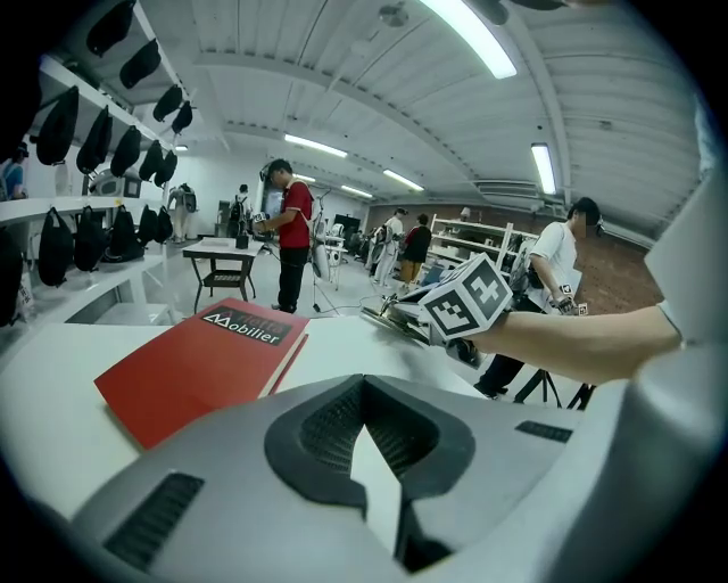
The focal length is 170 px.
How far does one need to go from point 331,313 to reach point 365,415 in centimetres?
203.4

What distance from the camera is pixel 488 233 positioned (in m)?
3.444

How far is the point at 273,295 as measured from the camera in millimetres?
2123

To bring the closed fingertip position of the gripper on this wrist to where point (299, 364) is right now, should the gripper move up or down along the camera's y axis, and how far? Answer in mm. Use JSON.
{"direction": "down", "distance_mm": 55}

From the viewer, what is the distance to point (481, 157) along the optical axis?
224.4cm

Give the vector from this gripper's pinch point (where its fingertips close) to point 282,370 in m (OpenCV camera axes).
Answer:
(-0.106, 0.045, 0.081)

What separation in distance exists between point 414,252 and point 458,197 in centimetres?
273.4

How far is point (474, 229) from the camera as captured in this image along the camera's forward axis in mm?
3544

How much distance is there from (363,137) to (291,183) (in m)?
2.617

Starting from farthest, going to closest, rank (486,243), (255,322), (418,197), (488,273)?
(418,197)
(486,243)
(255,322)
(488,273)

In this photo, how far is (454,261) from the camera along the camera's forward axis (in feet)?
12.575

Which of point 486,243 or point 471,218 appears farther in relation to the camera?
point 471,218

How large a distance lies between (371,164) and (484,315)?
4.947 meters

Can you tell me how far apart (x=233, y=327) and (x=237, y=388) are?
0.340 ft

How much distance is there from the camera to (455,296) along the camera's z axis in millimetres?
170

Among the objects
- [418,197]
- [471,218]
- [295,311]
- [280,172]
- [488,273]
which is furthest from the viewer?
[418,197]

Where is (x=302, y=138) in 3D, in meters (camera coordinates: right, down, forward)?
(-1.058, -2.704, 2.357)

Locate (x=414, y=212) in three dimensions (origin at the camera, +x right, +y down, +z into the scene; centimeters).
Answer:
(180.2, -269.5, 544.8)

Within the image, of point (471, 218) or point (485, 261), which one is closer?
point (485, 261)

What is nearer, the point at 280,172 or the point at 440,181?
the point at 280,172

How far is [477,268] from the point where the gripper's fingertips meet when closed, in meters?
0.152

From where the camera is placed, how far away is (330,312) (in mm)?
2116

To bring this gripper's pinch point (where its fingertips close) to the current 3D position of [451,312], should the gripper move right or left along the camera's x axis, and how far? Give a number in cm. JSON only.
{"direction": "right", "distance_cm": 9.4}

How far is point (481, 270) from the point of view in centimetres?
16.6

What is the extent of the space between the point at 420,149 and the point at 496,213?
8.227ft

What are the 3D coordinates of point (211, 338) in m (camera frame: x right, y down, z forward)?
(-0.188, 0.060, 0.170)

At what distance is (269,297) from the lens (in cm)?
204.1
